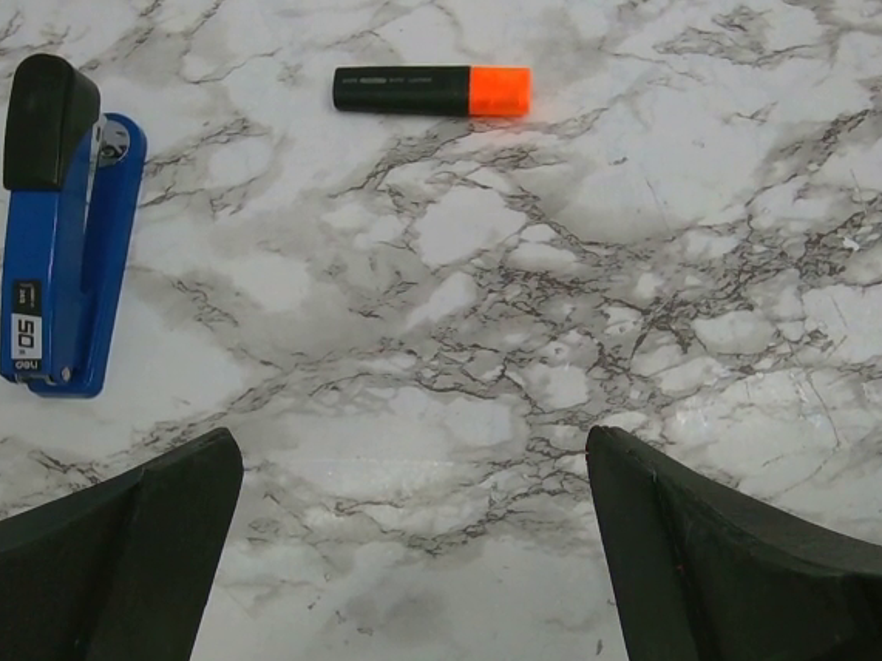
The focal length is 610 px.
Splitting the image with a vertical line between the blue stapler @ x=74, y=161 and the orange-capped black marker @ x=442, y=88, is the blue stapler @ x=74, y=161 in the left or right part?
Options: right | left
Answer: left
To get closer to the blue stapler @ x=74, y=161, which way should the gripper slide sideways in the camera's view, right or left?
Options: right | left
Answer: left
